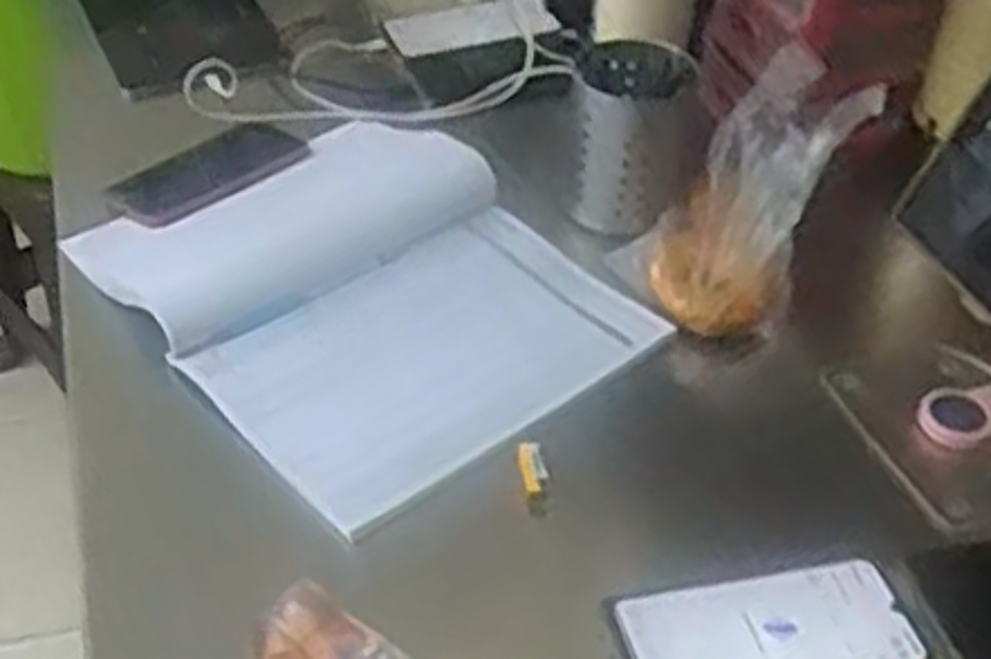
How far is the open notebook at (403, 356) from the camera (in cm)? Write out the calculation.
Opposite edges: (63, 244), (670, 333)
True size ≈ 44.7 cm
Apparent size = √((670 - 63)² + (333 - 244)²) = 613 px
Focal length ≈ 1330 px
Depth = focal length × true size / apparent size = 1330 × 44.7 / 613 = 97.0 cm
